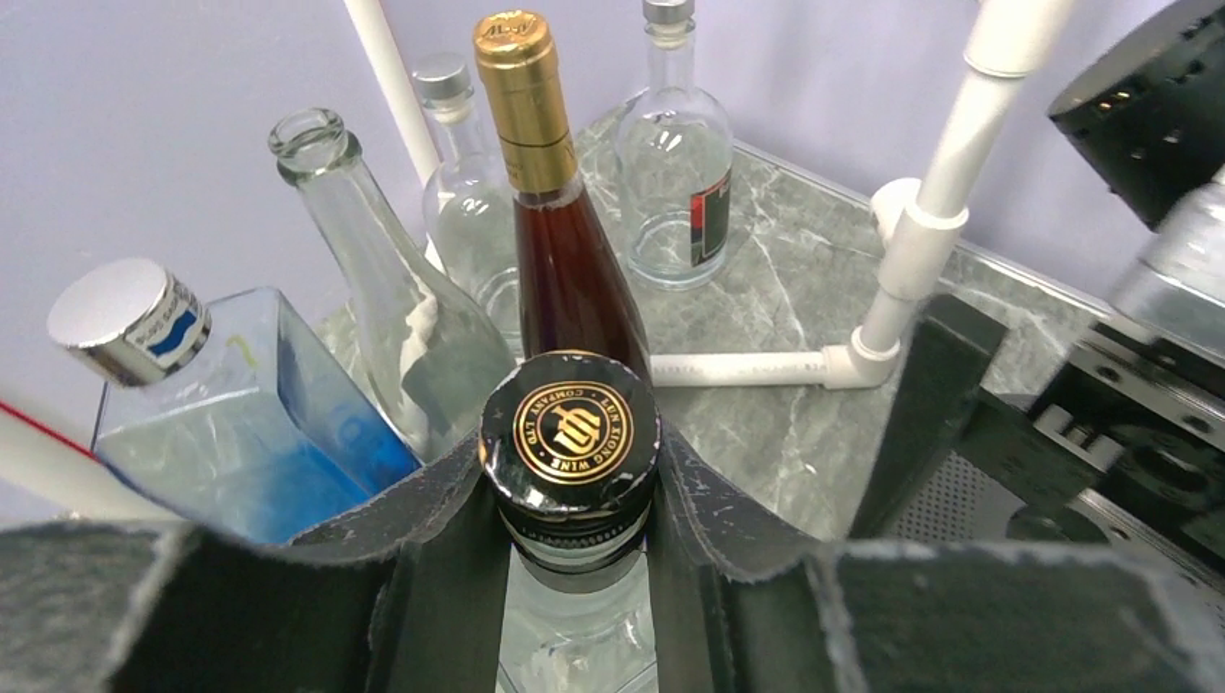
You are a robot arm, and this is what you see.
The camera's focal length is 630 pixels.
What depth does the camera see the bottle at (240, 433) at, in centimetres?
20.3 centimetres
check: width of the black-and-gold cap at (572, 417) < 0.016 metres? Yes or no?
No
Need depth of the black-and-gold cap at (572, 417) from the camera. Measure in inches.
4.3 inches
